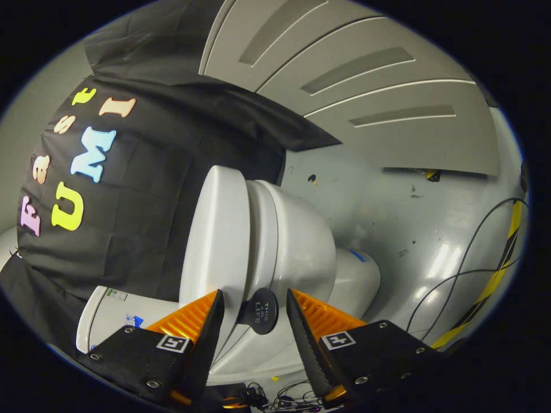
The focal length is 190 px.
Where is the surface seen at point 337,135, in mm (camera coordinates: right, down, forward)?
(144, -185, 385)

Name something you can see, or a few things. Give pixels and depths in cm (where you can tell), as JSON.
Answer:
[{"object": "toilet", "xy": [297, 246]}, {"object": "lid", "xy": [216, 230]}, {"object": "grey floor", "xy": [400, 217], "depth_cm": 43.5}, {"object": "tank", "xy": [113, 316]}, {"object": "small black knob", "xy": [259, 310]}]

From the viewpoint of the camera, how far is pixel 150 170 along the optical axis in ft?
2.87

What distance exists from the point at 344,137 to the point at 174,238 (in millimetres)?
986

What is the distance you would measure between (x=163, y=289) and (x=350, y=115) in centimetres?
127.1

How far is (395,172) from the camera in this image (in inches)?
18.71

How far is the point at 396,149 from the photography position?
1.088 feet

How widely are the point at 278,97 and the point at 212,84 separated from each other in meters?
0.71

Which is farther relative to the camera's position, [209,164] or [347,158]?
[209,164]

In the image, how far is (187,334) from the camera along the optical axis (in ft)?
0.21

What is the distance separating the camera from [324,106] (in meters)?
0.29

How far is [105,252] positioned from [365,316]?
1333 millimetres

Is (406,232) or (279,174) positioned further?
(279,174)

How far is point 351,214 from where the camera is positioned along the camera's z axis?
0.59 m

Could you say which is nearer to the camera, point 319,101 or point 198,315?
point 198,315

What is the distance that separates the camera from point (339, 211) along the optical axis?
642mm

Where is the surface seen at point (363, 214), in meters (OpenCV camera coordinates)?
(0.279, 0.025, 0.549)

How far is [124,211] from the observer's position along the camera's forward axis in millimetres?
821
